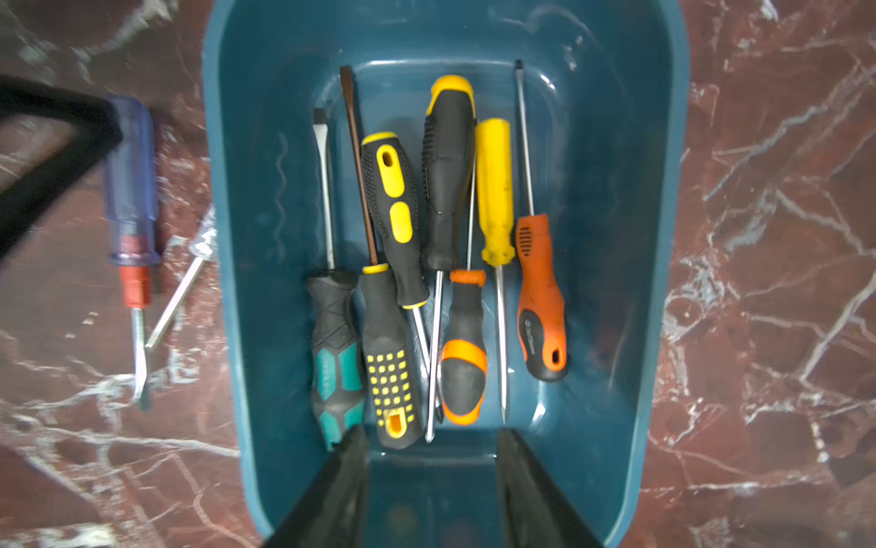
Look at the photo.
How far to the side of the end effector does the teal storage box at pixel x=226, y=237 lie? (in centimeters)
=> left 7.5 cm
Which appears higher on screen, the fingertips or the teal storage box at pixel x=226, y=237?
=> the teal storage box at pixel x=226, y=237
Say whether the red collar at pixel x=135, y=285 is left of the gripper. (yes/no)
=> yes
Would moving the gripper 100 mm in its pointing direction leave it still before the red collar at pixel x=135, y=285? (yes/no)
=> no
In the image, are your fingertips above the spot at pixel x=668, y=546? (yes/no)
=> yes
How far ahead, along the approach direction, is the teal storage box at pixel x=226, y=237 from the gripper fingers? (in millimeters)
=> 42 mm
